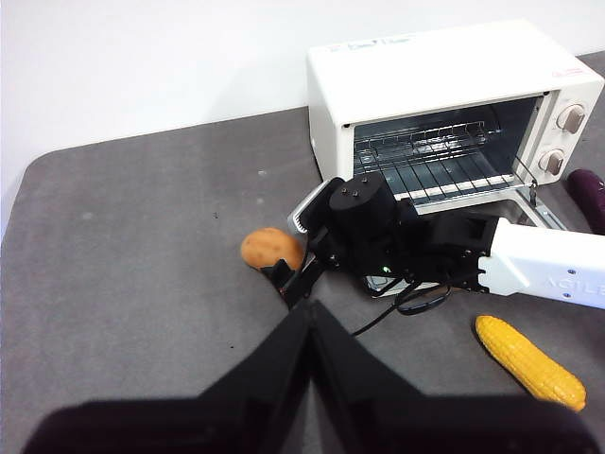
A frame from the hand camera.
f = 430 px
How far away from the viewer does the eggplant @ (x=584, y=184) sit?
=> about 65.8 centimetres
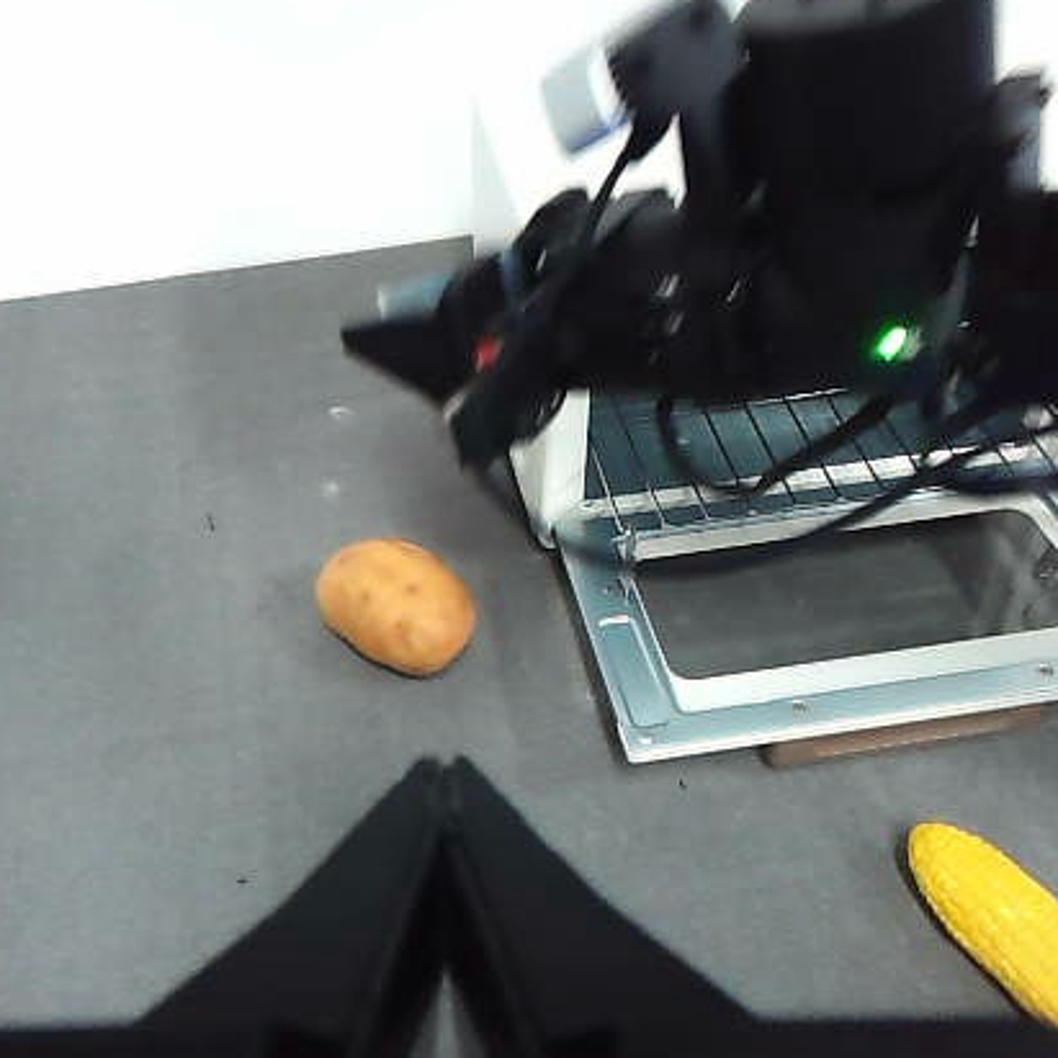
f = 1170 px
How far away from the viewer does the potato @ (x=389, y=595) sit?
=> about 59.7 centimetres
